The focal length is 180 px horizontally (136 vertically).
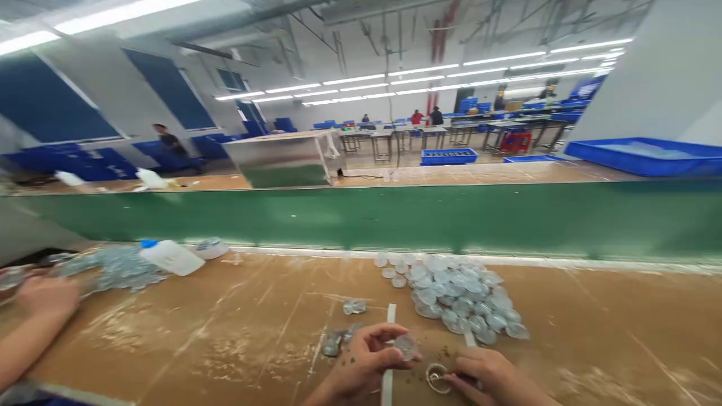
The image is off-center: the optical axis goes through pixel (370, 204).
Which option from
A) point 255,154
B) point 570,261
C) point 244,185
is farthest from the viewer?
point 244,185

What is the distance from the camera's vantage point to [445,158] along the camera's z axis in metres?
2.081

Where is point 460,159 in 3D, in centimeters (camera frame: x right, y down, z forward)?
(107.7, -71.4, 211.8)

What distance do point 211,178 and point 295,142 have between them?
1206 mm

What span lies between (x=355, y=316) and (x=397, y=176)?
0.927 metres

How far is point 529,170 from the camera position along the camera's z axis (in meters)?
1.099

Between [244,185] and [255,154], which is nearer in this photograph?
[255,154]

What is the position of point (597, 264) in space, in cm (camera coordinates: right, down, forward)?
(60.8, 21.4, 47.4)

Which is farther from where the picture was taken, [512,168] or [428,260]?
[512,168]

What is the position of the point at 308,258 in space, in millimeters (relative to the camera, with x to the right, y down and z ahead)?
(-201, 235, 569)

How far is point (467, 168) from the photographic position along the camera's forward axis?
1.216 m

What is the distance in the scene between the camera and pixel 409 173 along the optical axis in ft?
3.800

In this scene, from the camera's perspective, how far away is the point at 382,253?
0.552m

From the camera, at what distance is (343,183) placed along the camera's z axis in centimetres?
118.6

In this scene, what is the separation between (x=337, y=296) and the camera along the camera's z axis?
44.7 cm

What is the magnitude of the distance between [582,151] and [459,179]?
2.965 ft

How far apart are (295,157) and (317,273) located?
2.917 ft

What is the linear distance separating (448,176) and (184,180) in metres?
2.235

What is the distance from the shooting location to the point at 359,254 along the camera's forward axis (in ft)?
1.849

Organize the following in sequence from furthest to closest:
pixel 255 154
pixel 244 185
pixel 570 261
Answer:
pixel 244 185
pixel 255 154
pixel 570 261

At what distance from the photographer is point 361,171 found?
4.213 ft

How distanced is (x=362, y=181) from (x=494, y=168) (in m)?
0.885

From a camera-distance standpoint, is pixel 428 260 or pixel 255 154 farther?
pixel 255 154
